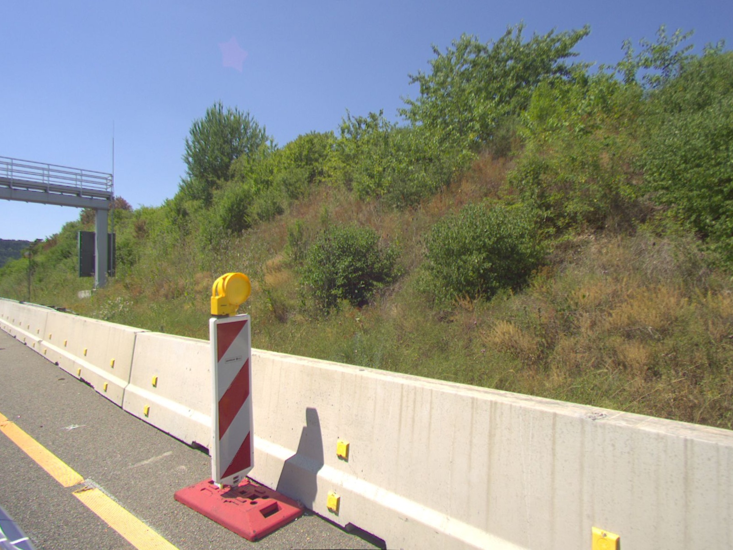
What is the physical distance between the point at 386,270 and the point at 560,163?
422cm

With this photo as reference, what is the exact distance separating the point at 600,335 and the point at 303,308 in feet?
20.9

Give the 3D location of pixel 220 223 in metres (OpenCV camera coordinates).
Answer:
(-6.37, -2.17, 19.63)

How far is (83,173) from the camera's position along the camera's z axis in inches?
927

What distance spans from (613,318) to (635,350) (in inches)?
35.4

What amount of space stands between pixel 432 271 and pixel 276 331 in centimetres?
374

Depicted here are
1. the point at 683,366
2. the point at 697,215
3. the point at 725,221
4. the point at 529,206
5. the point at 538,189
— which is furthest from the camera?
the point at 529,206

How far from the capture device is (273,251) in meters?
15.5

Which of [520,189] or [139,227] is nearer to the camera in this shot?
[520,189]

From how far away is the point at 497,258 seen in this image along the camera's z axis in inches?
331

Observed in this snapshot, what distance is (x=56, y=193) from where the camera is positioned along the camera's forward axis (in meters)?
22.9

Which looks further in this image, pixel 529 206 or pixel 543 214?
pixel 529 206

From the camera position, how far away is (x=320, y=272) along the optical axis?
35.7ft

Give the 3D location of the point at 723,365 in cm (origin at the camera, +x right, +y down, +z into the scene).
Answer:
(392, 97, 523)

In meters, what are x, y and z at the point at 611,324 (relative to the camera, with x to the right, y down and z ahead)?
(3.21, 0.63, 6.17)

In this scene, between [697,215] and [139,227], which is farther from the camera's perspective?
[139,227]

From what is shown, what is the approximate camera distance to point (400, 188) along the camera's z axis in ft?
46.7

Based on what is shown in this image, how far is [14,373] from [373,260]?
699 cm

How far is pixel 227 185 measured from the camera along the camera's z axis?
2762 cm

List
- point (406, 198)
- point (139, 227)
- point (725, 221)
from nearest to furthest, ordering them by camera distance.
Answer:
point (725, 221) < point (406, 198) < point (139, 227)

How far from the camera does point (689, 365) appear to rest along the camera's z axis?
220 inches

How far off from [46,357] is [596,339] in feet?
31.8

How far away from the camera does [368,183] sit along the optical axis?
51.8 ft
